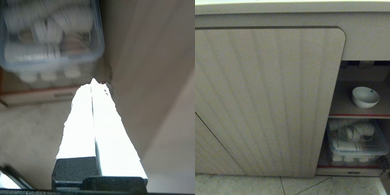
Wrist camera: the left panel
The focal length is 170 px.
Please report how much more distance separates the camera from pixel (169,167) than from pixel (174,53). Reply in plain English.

7.0 centimetres more distance.

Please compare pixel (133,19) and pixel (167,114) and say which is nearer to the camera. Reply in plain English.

Going with pixel (167,114).

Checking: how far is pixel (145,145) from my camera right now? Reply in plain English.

About 35.9 centimetres.

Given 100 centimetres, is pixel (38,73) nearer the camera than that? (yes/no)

Yes

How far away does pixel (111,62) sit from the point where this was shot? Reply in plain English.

It's about 51.3 centimetres away.

